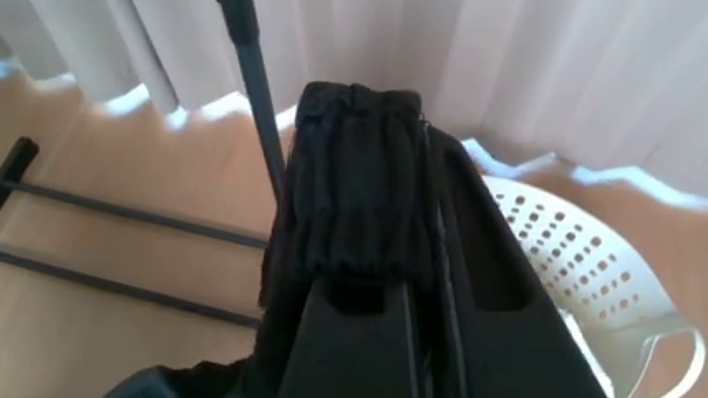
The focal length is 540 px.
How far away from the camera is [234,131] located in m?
1.348

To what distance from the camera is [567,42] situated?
0.910 meters

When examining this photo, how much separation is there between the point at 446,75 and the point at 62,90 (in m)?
1.011

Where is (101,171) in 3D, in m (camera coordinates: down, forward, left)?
(-0.066, 1.291, 0.596)

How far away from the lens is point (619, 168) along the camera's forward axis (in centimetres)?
126.0

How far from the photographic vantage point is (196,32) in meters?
1.129

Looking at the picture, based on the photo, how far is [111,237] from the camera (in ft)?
3.963

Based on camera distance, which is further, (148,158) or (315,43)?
(148,158)

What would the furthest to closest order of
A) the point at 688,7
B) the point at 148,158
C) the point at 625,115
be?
the point at 148,158 > the point at 625,115 > the point at 688,7

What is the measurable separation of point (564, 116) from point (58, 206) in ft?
3.731

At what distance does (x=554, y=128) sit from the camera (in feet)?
3.769

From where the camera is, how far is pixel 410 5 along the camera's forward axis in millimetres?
984

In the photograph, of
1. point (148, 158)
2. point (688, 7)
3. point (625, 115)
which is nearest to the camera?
point (688, 7)

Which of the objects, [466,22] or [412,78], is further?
[412,78]

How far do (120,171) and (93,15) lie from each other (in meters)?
0.358

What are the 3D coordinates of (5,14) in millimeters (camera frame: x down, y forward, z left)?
(-416, 1201, 781)

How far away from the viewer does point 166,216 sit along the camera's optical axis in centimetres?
123.4

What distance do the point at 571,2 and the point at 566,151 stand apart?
18.11 inches

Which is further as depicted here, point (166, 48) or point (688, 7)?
point (166, 48)

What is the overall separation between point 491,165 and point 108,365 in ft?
3.051

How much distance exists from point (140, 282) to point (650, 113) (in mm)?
1103

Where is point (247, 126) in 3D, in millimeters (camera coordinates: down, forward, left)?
(-182, 1355, 263)

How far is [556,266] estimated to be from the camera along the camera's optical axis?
39.76 inches
